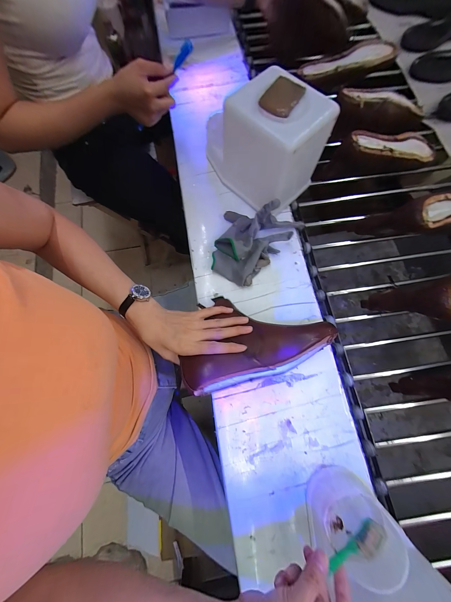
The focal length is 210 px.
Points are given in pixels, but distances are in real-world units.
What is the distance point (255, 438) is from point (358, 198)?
594 millimetres

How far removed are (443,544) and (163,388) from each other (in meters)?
0.52

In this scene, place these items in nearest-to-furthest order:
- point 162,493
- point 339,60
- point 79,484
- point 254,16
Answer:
point 79,484 < point 162,493 < point 339,60 < point 254,16

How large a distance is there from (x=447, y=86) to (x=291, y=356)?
957 mm

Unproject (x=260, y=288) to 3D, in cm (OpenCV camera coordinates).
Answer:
(7.0, -2.6, 42.9)

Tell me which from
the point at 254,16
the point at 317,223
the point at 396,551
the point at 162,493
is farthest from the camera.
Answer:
the point at 254,16

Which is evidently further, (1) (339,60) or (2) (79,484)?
(1) (339,60)

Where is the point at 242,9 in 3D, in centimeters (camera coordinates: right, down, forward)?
(5.4, -92.0, 67.4)

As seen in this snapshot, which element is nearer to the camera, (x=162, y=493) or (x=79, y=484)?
(x=79, y=484)

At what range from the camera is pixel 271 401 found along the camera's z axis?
0.38 metres

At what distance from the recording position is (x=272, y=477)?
34.5cm

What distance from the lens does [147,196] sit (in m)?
0.67

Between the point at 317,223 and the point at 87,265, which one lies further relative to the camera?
the point at 317,223

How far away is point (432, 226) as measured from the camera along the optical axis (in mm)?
400

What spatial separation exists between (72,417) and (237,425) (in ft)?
0.89

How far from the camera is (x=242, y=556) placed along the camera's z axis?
0.32 metres

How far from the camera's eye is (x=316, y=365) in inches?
15.37

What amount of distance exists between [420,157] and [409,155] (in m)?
0.03

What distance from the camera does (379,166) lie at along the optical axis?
20.43 inches

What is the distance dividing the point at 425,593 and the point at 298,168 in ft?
1.95

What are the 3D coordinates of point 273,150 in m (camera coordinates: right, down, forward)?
(0.080, -0.249, 0.353)

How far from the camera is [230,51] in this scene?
662 mm

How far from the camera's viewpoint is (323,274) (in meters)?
0.64
